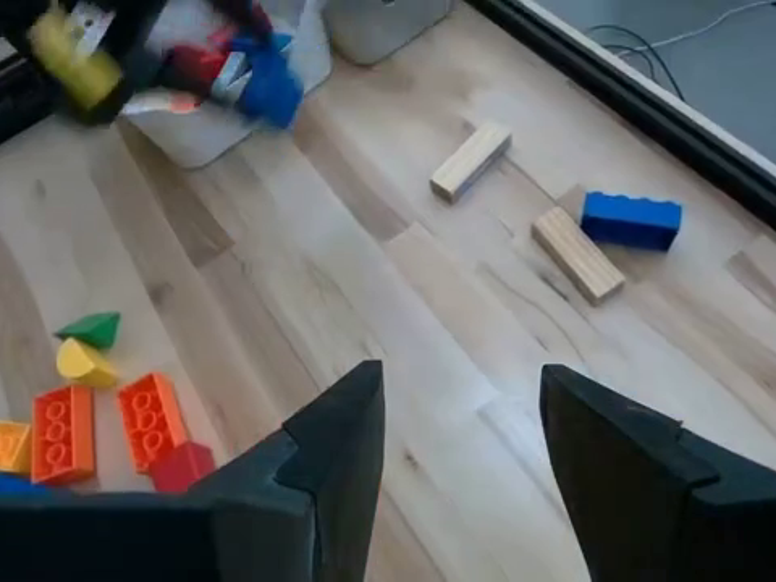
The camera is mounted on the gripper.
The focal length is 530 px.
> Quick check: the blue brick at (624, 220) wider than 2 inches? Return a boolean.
false
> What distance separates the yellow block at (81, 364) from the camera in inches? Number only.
14.9
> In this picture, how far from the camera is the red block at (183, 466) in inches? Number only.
13.2
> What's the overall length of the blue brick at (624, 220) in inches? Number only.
2.5
